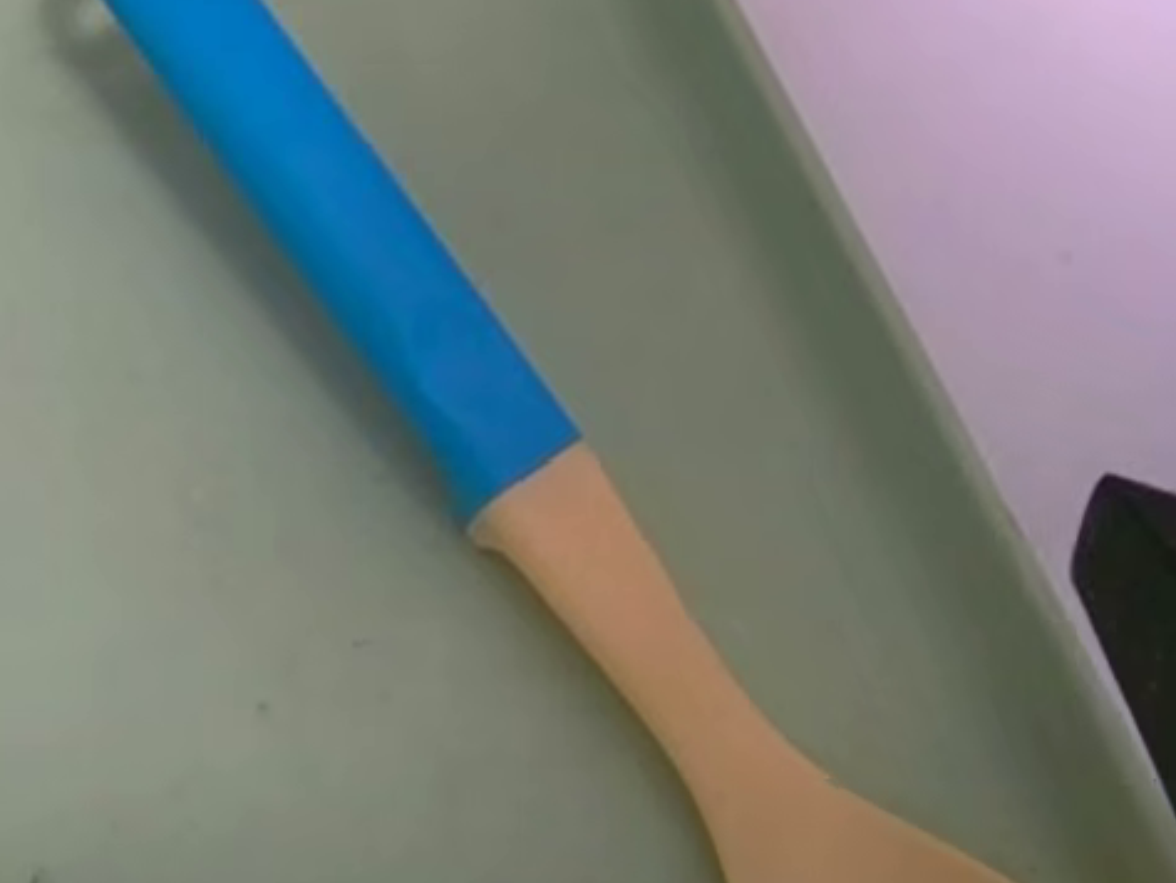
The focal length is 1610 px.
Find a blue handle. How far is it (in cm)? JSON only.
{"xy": [301, 159], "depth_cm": 17.1}
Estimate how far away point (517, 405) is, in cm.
16.9
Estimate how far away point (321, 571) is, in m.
0.178
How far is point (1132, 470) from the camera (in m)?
0.190
